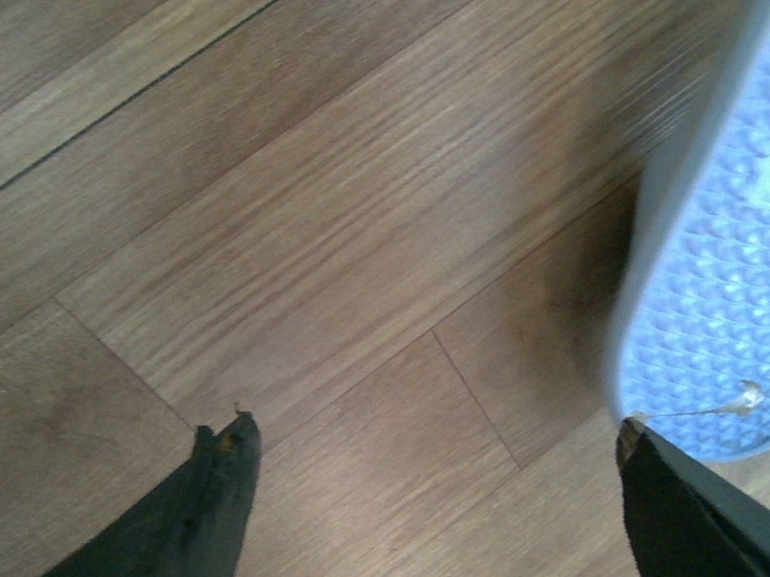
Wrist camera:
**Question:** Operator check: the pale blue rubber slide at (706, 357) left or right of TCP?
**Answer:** Right.

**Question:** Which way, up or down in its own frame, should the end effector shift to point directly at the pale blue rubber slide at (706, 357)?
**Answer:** Down.

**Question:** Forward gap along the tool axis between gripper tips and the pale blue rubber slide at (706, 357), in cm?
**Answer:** 10.5 centimetres.

